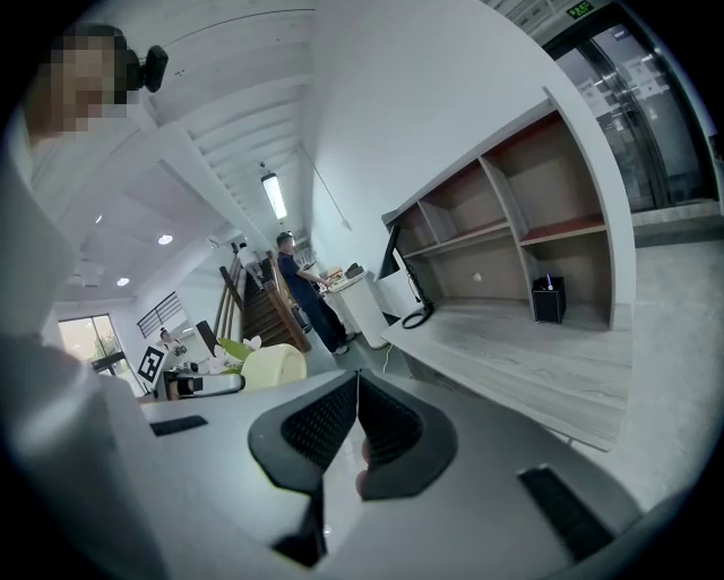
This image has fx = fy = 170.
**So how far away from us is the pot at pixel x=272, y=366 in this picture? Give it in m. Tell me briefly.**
0.22 metres or so.

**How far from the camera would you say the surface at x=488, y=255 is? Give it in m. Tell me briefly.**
Maybe 0.63 metres.

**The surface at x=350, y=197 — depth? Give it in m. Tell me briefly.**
1.52 metres, roughly.

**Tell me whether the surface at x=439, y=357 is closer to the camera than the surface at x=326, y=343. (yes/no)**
Yes

